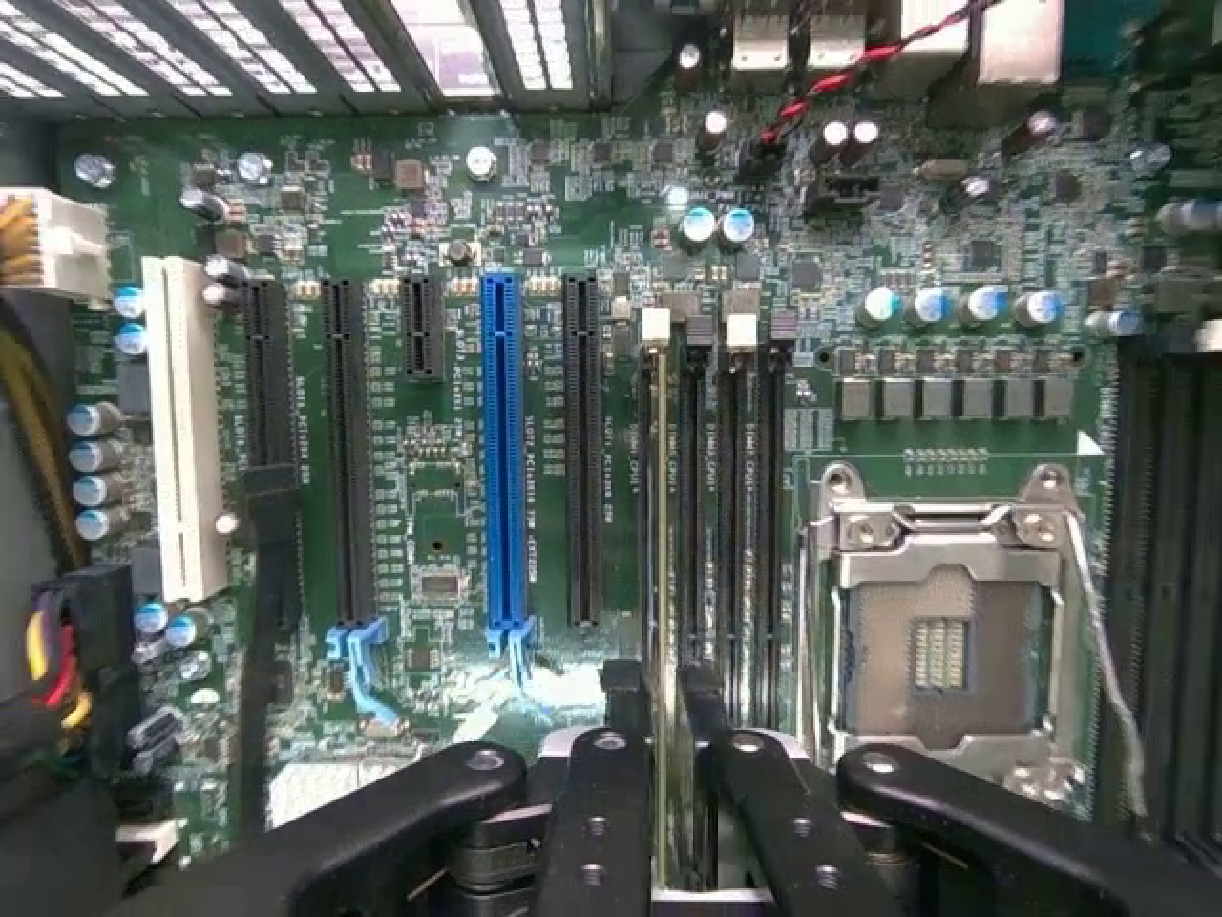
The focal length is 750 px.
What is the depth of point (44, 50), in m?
0.156
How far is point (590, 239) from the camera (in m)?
0.194
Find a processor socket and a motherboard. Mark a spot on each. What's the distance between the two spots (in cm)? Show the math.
Processor socket: at (940, 648), depth ≈ 20.1 cm
Motherboard: at (503, 402), depth ≈ 19.2 cm
Gap in the image plane ≈ 13.3 cm
Depth gap = 20.1 − 19.2 = 0.9 cm
Straight-line distance = √(gap in the image plane² + depth gap²) = √(13.3² + 0.9²) = 13.3 cm
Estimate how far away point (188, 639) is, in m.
0.197
